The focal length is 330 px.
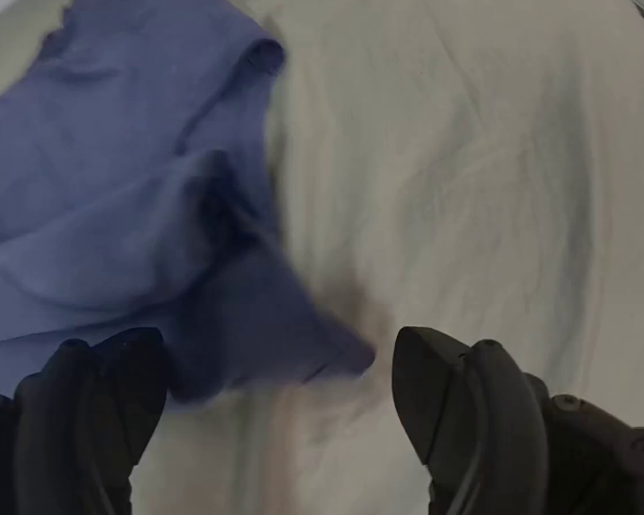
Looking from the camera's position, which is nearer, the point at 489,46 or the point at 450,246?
the point at 450,246

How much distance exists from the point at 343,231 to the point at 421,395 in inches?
3.10

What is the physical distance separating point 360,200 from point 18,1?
1.047 meters

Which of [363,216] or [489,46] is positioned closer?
[363,216]

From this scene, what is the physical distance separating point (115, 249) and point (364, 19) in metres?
0.227

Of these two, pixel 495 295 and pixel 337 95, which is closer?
pixel 495 295

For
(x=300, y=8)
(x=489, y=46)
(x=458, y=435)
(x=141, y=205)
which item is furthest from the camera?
(x=300, y=8)

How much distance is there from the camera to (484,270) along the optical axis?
14.0cm

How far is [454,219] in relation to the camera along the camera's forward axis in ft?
0.485

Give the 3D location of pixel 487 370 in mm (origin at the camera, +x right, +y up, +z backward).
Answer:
(46, -32, -81)

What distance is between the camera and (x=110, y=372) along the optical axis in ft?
0.264

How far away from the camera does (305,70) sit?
7.11 inches

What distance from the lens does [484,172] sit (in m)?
0.153

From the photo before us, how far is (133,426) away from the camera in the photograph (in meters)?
0.089

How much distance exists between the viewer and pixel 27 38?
0.898 ft

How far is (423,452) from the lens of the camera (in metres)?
0.099

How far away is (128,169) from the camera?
0.167 meters

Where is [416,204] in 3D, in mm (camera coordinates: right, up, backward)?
(45, 24, -151)

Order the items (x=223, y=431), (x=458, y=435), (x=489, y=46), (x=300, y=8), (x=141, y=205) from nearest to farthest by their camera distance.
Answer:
(x=458, y=435) < (x=223, y=431) < (x=141, y=205) < (x=489, y=46) < (x=300, y=8)

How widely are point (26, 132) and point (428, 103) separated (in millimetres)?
322

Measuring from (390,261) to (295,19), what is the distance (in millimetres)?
192

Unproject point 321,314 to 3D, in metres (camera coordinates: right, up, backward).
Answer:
(0.000, -0.024, -0.138)

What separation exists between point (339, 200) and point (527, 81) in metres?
0.155
